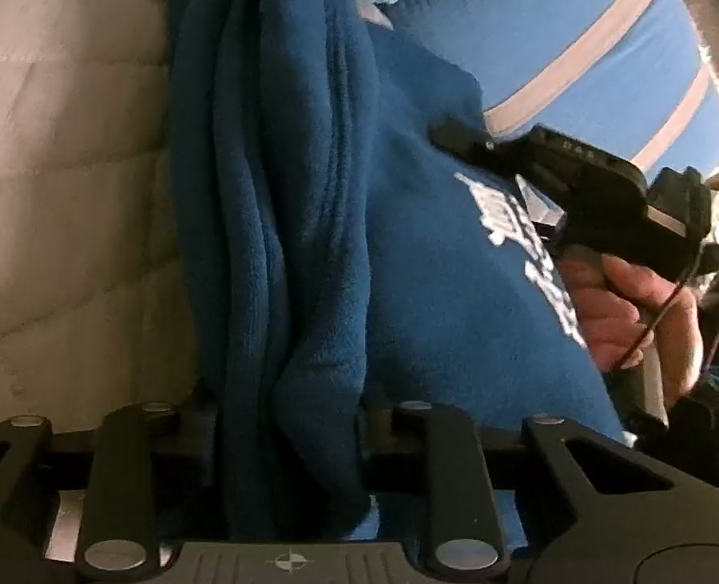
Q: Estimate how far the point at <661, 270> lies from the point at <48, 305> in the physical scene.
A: 33.2cm
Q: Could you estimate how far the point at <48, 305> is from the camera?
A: 14.3cm
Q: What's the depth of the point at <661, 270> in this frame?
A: 33.5cm
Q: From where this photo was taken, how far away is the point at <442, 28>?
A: 54.6cm
